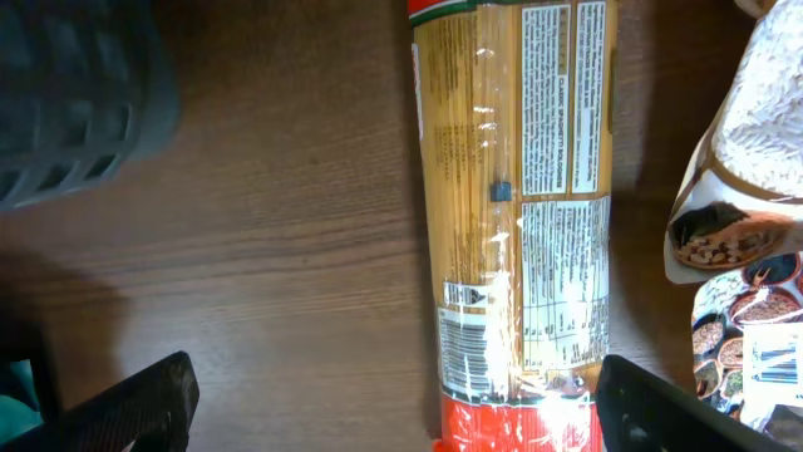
**Relative to the TCP, is the long spaghetti pack near [520, 226] off to the right?
(A) Yes
(B) No**
(A) Yes

**What forward distance along the tool axis separates the fingertips from the long spaghetti pack near [520, 226]?
(A) 1.7 inches
(B) 3.5 inches
(C) 7.4 inches
(D) 0.8 inches**
(B) 3.5 inches

